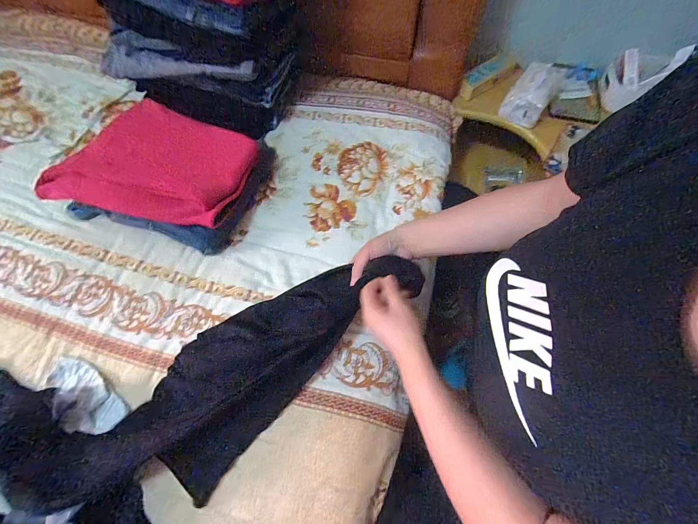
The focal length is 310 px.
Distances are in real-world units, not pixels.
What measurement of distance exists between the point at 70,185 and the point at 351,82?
0.647 metres

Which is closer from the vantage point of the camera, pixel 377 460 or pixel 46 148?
pixel 377 460

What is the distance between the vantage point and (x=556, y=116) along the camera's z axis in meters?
0.770

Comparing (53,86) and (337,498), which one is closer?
(337,498)

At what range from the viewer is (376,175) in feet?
2.155

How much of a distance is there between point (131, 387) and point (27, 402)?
167 mm

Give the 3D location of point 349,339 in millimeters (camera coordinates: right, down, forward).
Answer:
(0, 130, 515)

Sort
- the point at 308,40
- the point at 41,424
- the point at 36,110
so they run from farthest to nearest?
the point at 36,110 > the point at 308,40 > the point at 41,424

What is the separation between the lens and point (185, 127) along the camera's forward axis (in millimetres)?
622

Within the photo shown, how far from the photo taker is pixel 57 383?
0.498 meters

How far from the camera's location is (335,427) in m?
0.466

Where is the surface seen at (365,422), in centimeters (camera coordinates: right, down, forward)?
(2.6, 25.0, 47.5)

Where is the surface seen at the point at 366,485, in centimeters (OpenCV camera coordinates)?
(2.5, 32.8, 44.9)

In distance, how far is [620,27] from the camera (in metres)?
0.737

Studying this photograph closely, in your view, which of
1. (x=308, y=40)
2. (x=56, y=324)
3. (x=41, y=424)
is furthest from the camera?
(x=308, y=40)

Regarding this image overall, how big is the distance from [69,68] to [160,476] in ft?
3.286

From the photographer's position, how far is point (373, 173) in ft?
2.162

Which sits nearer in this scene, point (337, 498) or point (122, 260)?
point (337, 498)

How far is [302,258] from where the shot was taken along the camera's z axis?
58.4cm

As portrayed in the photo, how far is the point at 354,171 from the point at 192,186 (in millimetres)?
320

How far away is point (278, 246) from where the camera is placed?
1.960ft

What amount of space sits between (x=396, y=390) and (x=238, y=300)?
31.4 cm

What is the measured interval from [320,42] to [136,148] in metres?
0.449
